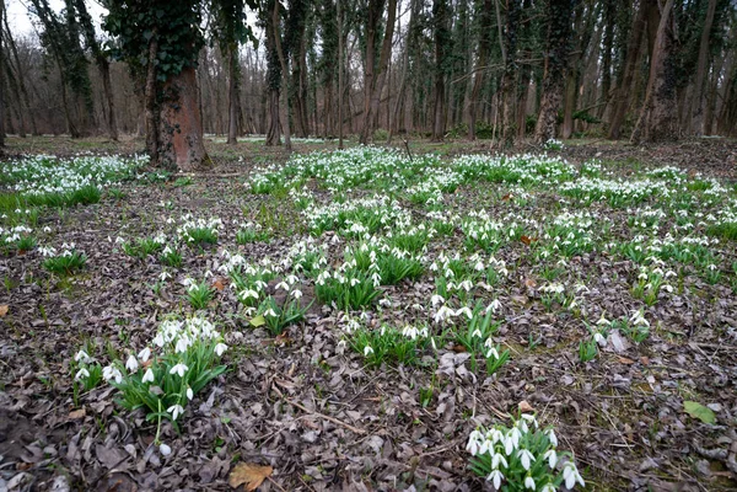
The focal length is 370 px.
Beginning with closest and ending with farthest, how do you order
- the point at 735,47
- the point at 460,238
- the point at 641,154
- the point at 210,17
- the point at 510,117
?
the point at 460,238 → the point at 641,154 → the point at 510,117 → the point at 210,17 → the point at 735,47

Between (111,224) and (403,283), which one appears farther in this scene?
(111,224)

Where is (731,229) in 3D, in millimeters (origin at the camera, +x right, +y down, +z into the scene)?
(4404, -201, 4438)

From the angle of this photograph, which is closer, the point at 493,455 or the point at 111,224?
the point at 493,455

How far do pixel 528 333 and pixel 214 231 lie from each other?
3756 mm

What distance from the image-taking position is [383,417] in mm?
2184

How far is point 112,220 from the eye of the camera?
539cm

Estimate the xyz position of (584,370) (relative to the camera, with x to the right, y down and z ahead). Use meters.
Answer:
(1.50, 0.87, 2.55)

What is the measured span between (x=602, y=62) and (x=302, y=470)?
30.6 metres

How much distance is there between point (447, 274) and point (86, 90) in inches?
1192

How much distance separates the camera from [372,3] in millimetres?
15656

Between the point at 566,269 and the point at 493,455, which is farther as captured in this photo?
the point at 566,269

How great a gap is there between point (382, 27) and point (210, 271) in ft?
86.3

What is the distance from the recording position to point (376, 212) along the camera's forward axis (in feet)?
16.5

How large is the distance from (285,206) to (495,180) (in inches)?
178

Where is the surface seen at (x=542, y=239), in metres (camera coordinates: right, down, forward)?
(2.17, -0.08, 4.57)

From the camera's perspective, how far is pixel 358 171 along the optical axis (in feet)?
27.7

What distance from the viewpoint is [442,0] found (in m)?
17.7

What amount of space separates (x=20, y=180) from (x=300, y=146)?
11.2 meters

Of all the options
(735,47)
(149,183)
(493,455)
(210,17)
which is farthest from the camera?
(735,47)

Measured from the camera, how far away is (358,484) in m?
1.78

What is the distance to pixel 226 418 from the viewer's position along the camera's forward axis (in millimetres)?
2076

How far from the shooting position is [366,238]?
398 cm
